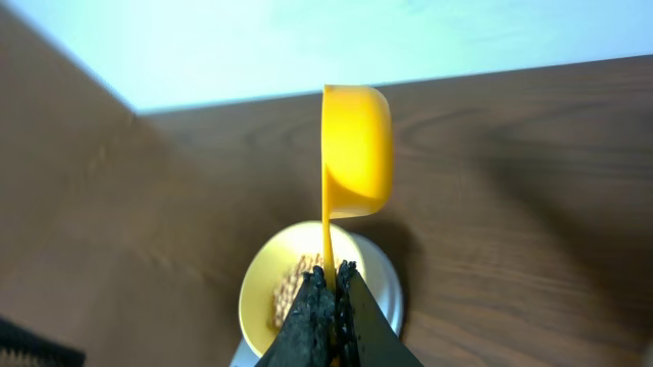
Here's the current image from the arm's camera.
The depth of the spot at pixel (483, 293) is 0.288m.
The straight-line distance between the spot at pixel (43, 57) and the spot at pixel (598, 309) is 1.056m.
Looking through the camera, the spot at pixel (186, 107) is about 0.792m away.
The 3D distance between the spot at pixel (461, 307) and the spot at pixel (186, 107) comes to 0.734m.
When the spot at pixel (598, 309) and the spot at pixel (83, 28) are compared by camera distance, the farther is the spot at pixel (83, 28).
The segment joining the spot at pixel (315, 30) and the spot at pixel (83, 28) has a length of 0.534m.
